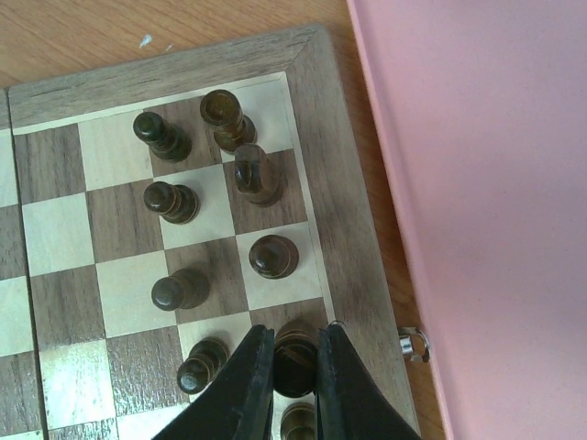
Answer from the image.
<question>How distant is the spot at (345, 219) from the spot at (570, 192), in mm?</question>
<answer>108</answer>
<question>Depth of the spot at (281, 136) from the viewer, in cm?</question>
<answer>14.9</answer>
